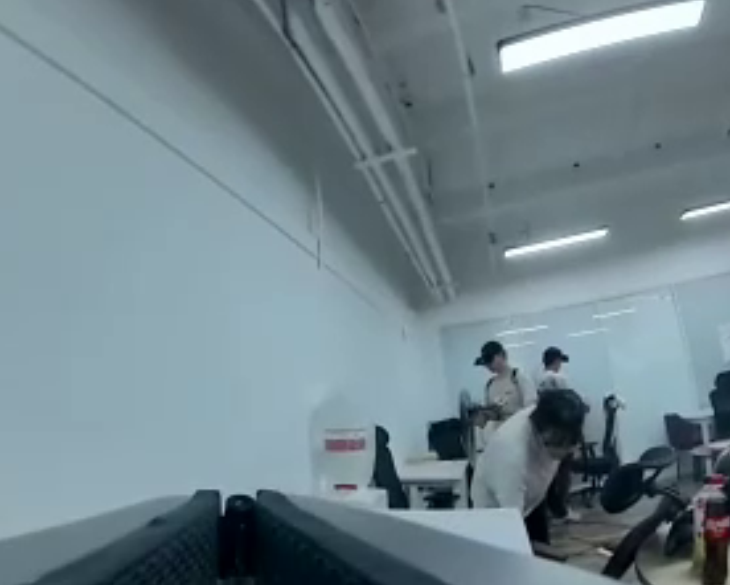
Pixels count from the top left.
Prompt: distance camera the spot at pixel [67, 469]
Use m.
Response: 0.674 m

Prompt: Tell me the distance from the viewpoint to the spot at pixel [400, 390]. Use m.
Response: 4.191 m

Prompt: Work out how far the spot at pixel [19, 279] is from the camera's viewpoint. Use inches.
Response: 25.1 in

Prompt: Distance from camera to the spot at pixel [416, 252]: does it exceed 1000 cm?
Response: no

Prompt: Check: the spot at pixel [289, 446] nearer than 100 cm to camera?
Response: no

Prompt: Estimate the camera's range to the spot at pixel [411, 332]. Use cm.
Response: 532.7 cm

